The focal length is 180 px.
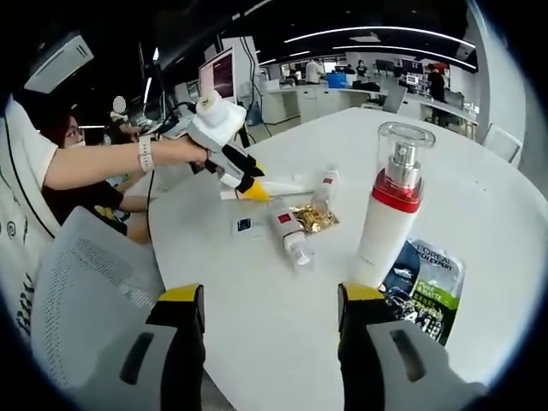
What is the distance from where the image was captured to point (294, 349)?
0.441 feet

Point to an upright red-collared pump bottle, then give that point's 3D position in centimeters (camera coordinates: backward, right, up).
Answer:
(390,217), at (-10.5, 8.1, -0.8)

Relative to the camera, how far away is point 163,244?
29.1 centimetres

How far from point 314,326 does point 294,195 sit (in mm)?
227

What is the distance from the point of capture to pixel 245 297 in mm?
193

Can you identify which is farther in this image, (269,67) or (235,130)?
(269,67)

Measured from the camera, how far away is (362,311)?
0.069m

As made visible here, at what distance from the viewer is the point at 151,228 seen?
33.7cm

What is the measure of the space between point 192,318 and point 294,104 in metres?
4.044

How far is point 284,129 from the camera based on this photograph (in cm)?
316.6

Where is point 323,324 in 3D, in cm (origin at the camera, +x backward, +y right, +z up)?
(-15.0, 5.3, -12.1)

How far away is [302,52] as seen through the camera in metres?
3.968

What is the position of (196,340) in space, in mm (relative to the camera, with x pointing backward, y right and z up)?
(-65, -37, -66)

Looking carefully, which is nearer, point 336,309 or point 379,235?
point 379,235

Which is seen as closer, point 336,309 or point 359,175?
point 336,309

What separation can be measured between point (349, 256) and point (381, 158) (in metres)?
0.145

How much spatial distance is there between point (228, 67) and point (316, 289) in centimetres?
69.3

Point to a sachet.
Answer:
[424, 283]

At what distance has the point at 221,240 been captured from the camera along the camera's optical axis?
0.904 ft
